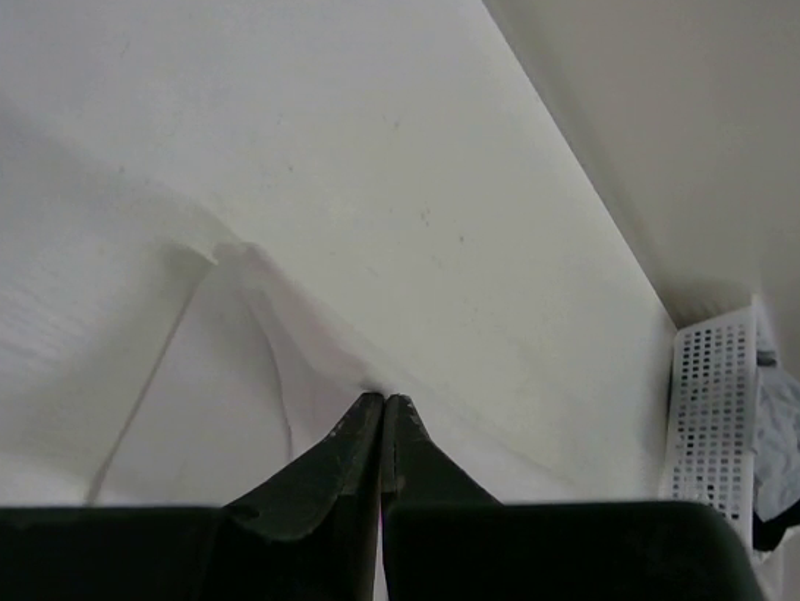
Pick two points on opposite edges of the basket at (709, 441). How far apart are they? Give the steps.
Physical size ≈ 10.1 cm
Edge pixels: (668, 425), (753, 428)
Size in pixels = √((753 - 668)² + (428 - 425)²) = 85 px
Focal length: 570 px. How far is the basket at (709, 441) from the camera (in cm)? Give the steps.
Depth = focal length × physical size / size in pixels = 570 × 10.1 / 85 = 67.7 cm
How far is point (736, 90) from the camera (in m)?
0.489
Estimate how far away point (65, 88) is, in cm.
21.4
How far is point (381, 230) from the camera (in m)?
0.344
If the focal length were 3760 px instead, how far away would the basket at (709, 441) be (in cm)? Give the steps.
Depth = focal length × physical size / size in pixels = 3760 × 10.1 / 85 = 446.8 cm
